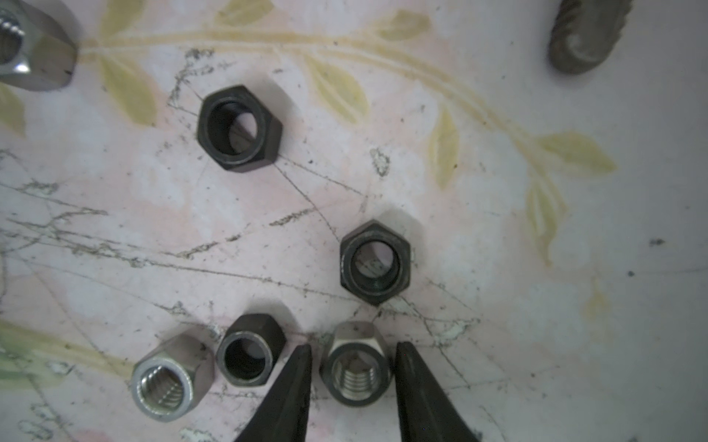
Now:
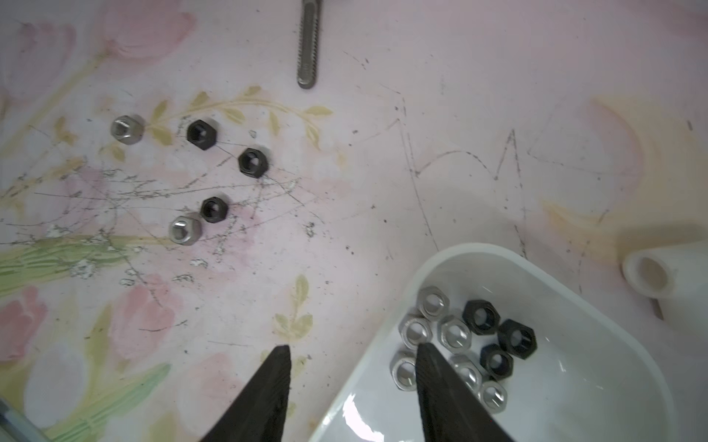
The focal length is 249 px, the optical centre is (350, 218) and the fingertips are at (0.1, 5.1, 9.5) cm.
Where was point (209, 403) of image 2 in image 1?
out of view
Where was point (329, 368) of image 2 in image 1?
out of view
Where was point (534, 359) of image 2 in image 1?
out of view
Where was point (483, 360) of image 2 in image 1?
out of view
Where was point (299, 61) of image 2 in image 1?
out of view
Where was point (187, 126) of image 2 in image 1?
[203, 87]
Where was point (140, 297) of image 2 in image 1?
out of view
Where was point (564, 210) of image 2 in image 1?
out of view
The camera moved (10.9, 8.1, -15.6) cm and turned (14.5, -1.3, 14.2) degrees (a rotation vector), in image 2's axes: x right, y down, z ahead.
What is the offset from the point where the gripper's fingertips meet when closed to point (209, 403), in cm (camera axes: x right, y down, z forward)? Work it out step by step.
Same point in image 1: out of view, so can't triangulate
Estimated depth ≈ 21.4 cm
Right of the camera ≈ -12.2 cm
Down from the camera ≈ 15.0 cm
From the fingertips = (right, down, depth) - fingertips = (-12.2, 15.0, 21.4) - (0.1, 5.1, 9.5) = (-12.3, 9.9, 11.9) cm
Between the fingers? no
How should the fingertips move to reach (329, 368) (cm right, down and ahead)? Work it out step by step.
Same point in image 1: out of view, so can't triangulate
Estimated depth ≈ 21.2 cm
Right of the camera ≈ -1.8 cm
Down from the camera ≈ 12.0 cm
From the fingertips = (right, down, depth) - fingertips = (-1.8, 12.0, 21.2) - (0.1, 5.1, 9.5) = (-1.9, 6.9, 11.7) cm
Between the fingers? no
